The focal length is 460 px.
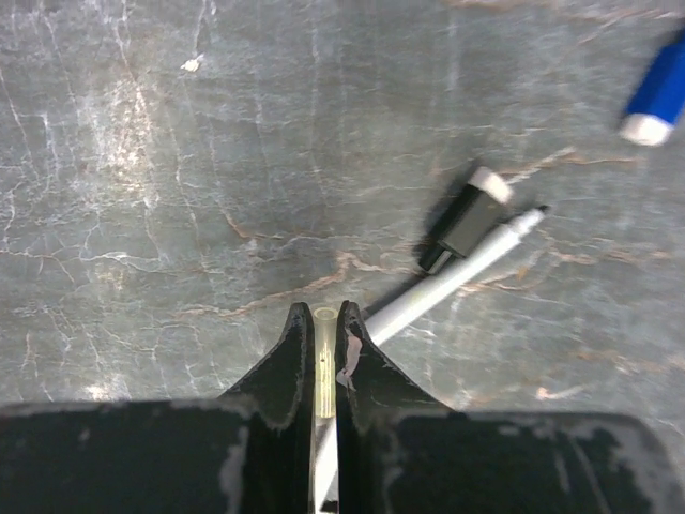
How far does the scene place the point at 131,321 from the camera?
15.7 cm

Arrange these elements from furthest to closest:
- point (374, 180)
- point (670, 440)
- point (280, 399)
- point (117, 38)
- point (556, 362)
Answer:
point (670, 440) → point (556, 362) → point (374, 180) → point (117, 38) → point (280, 399)

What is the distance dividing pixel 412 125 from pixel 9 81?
119 mm

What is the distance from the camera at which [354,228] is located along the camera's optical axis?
161 mm

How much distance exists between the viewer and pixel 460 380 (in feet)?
0.633

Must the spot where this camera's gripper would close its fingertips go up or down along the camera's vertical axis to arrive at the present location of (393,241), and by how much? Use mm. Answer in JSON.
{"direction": "up", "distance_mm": 25}

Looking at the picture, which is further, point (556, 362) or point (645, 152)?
point (556, 362)

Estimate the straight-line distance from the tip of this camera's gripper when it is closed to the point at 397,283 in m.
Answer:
0.035

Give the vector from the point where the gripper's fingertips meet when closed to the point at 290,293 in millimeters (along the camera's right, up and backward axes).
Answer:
(-14, 6, -16)

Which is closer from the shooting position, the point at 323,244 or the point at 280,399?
the point at 280,399

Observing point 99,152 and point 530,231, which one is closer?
point 99,152

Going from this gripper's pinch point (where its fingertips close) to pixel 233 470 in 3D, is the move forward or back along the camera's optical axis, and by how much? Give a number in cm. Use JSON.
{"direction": "back", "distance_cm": 11.5}

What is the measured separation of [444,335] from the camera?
18.4 cm

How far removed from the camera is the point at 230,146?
14.4 centimetres

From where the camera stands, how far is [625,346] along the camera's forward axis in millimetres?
204

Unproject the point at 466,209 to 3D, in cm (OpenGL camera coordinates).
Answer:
(4.1, 1.6, -15.3)

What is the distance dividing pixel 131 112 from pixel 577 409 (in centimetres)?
21.7

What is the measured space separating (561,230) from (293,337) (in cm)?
11.9

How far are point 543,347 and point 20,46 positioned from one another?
210mm

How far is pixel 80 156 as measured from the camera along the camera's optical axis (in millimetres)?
136

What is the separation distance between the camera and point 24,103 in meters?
0.129

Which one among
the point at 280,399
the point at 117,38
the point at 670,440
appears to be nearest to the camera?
the point at 280,399

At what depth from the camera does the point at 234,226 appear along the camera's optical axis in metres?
0.153

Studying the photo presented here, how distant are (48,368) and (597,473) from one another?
0.576 feet

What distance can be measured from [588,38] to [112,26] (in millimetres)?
147

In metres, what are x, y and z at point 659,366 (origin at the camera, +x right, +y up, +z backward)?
(0.145, -0.050, -0.212)

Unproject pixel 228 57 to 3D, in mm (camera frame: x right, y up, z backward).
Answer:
(-34, 59, -135)
